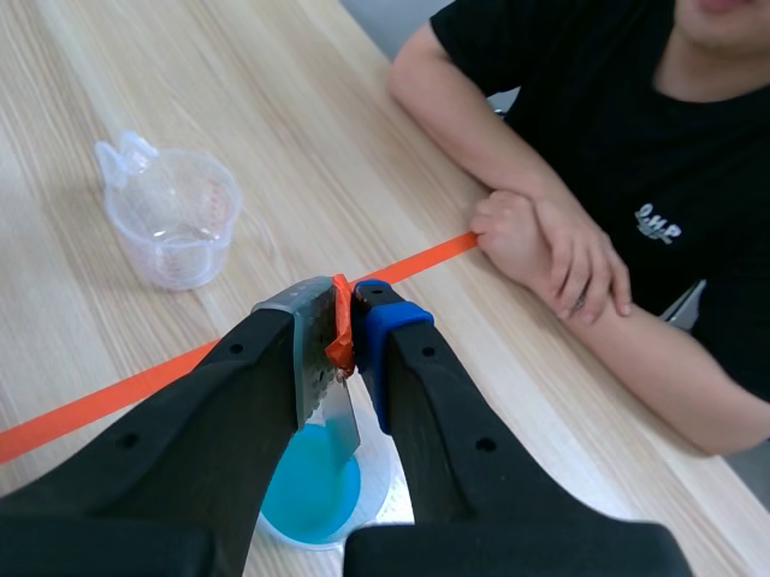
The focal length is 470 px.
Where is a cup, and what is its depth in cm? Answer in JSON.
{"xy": [172, 201], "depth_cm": 40.6}
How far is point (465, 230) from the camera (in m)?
0.555
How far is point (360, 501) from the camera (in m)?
0.333
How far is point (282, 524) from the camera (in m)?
0.319
